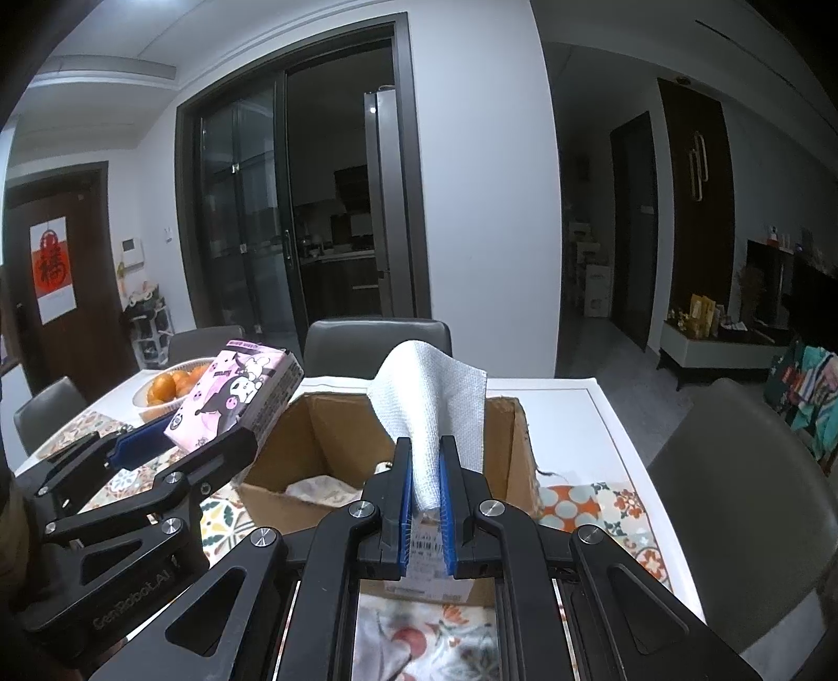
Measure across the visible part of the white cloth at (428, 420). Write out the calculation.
True span ~ 4.7 cm
Edge pixels: (392, 437), (485, 396)
Span in the image = sqrt((485 - 392)**2 + (437 - 396)**2) = 102 px
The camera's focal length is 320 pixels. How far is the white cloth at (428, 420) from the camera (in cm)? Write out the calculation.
Distance from the camera = focal length * true span / span in the image = 320 * 4.7 / 102 = 14.7 cm
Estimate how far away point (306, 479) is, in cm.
33.2
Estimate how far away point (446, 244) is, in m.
1.325
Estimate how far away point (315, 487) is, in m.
0.307
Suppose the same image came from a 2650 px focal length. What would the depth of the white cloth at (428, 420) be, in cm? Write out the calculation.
Distance from the camera = focal length * true span / span in the image = 2650 * 4.7 / 102 = 122.1 cm
